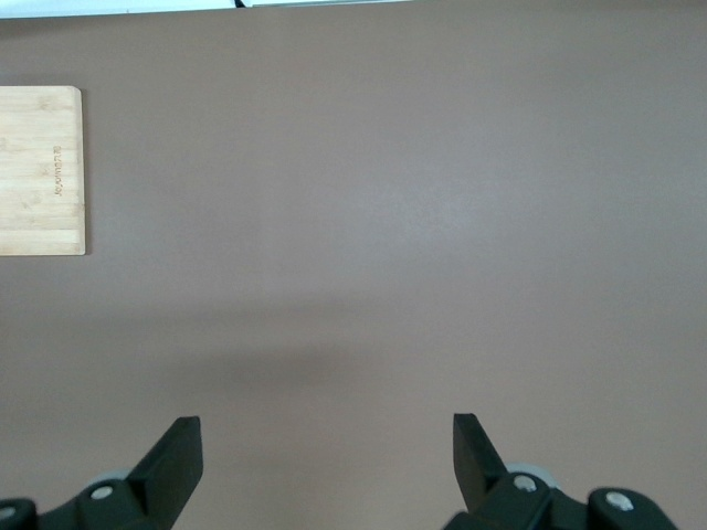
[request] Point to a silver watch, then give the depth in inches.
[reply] I'd need a view that shows the silver watch, and this one doesn't.
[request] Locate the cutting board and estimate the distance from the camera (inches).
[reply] (x=42, y=171), 23.7 inches
